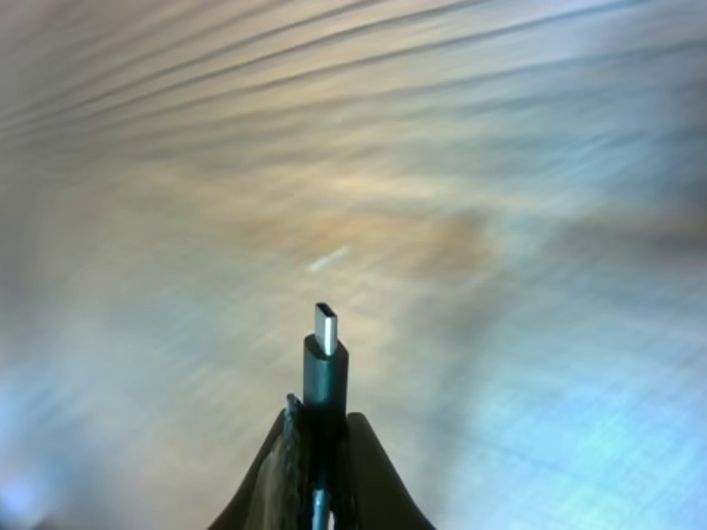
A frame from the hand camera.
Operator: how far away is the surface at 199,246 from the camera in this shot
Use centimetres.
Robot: 20.1cm
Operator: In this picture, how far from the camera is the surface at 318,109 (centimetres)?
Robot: 14.6cm
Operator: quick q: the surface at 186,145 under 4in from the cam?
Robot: No
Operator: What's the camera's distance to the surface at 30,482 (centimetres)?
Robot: 47.8cm
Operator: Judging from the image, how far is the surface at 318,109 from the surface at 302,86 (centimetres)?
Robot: 0.9cm
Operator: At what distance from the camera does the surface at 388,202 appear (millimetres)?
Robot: 142mm
